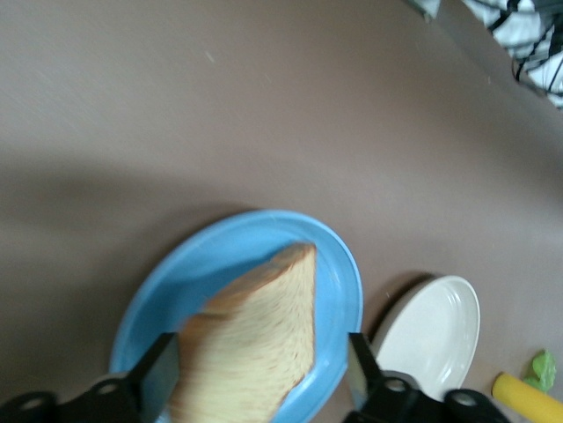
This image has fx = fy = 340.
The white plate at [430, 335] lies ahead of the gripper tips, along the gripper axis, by 245 millimetres.
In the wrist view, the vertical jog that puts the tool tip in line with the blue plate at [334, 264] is 9 millimetres up.
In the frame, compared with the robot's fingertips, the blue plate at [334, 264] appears higher.
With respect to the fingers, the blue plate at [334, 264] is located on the right.
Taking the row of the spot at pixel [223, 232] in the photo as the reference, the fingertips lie below it.
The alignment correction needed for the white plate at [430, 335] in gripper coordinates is 190 millimetres to the right and 107 millimetres down.
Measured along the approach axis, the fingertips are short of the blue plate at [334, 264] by 126 millimetres.
